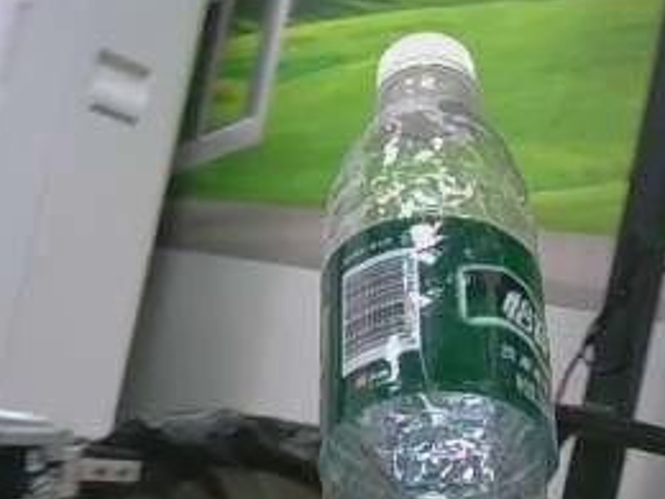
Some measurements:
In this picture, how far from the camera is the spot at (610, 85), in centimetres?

115.2 centimetres

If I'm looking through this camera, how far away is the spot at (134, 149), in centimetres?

125.4 centimetres

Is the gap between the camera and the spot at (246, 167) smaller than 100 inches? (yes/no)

Yes

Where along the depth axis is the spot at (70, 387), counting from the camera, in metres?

1.217 metres

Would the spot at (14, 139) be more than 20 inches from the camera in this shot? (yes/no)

Yes

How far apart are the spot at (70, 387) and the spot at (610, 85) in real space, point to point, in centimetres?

72.8 centimetres

